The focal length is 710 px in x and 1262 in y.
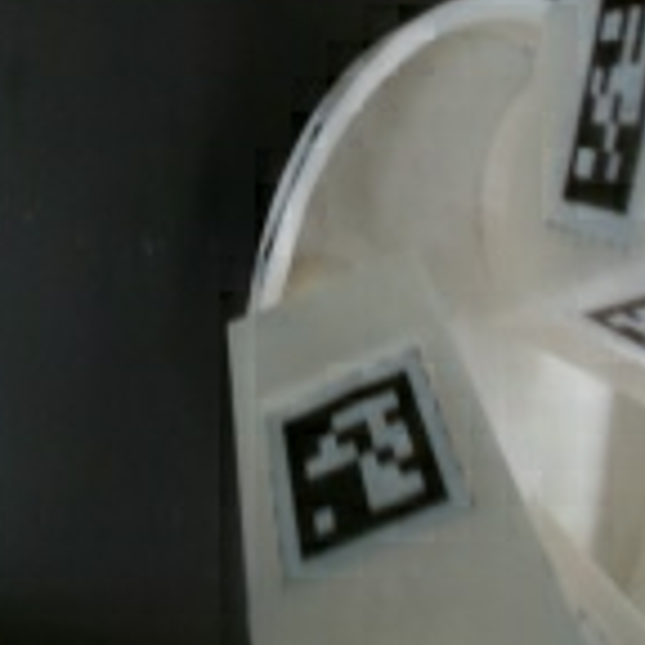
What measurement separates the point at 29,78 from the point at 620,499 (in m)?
0.15

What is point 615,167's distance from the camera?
111 mm

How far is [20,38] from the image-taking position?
0.16 metres

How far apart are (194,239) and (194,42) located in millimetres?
25

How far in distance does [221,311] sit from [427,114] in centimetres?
5.4

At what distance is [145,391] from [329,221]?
0.05m

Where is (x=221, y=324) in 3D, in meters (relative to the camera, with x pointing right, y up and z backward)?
(-0.024, 0.000, -0.168)

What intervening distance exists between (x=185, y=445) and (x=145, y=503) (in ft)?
0.04

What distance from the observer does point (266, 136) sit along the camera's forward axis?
166 millimetres

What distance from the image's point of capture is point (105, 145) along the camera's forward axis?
0.16m

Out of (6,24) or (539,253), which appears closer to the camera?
(539,253)

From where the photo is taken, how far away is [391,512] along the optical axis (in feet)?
0.31

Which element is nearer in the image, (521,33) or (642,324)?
(642,324)

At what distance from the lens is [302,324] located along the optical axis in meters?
0.13

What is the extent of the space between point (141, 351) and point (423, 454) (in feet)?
0.28

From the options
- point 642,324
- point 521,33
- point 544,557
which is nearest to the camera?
point 544,557

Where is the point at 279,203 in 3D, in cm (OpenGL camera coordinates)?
(-0.9, 1.5, -15.5)

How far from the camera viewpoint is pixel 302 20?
0.17m

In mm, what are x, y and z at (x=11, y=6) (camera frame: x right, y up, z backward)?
(-70, 40, -155)

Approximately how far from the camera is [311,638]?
85mm

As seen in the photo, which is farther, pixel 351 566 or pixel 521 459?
pixel 521 459

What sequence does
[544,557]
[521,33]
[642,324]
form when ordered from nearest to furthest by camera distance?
[544,557] → [642,324] → [521,33]

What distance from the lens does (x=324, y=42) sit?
0.17 m
